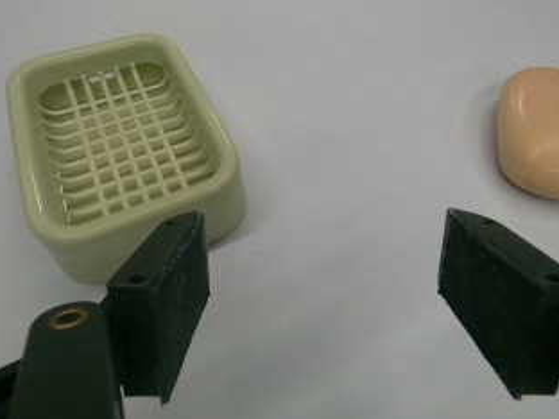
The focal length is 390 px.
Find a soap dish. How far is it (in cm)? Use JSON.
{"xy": [120, 153], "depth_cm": 17.8}
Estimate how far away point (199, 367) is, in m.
0.14
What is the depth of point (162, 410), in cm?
13.6
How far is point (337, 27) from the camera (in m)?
0.28
